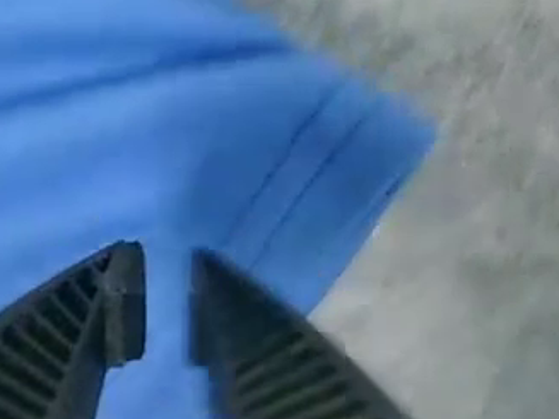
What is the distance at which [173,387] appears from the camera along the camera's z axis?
179mm

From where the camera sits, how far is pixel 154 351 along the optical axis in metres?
0.173

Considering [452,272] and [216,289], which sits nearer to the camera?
[216,289]

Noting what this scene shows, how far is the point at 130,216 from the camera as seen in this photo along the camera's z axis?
16.1cm

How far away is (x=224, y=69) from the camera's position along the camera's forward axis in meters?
0.155

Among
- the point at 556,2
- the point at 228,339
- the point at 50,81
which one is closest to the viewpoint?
the point at 228,339

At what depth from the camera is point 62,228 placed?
0.159m

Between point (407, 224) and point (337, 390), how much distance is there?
88 millimetres

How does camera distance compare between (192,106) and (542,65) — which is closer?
(192,106)

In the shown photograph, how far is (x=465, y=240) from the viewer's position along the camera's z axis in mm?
186

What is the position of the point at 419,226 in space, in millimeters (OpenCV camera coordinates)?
(32, 4, 183)

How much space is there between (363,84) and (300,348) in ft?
0.253

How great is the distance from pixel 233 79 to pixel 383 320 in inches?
2.75

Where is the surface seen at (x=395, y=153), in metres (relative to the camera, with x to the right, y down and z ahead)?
(0.025, -0.013, 0.172)

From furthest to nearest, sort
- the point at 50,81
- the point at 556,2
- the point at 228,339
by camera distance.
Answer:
the point at 556,2 > the point at 50,81 > the point at 228,339

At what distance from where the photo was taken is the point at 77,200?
158mm

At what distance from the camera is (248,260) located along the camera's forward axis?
167 millimetres

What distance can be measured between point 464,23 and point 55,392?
4.76 inches

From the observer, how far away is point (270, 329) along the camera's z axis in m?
0.113

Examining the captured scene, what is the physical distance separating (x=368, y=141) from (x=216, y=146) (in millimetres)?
33

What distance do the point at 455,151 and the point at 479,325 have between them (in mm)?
43

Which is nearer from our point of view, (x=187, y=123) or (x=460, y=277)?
(x=187, y=123)

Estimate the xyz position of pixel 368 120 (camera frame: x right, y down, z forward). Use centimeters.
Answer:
(1.9, -1.9, 16.7)
